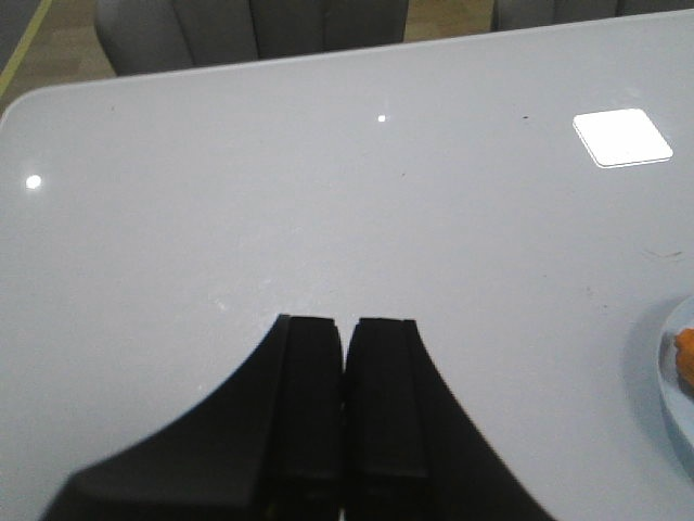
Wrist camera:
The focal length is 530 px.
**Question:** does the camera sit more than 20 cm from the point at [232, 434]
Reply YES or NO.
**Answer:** NO

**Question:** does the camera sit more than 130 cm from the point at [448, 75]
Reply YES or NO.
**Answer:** NO

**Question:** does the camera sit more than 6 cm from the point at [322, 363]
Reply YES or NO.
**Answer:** YES

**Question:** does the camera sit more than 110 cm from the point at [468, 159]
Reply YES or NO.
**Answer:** NO

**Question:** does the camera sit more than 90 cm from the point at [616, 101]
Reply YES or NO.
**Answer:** NO

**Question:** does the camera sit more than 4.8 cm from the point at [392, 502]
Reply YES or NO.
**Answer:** YES

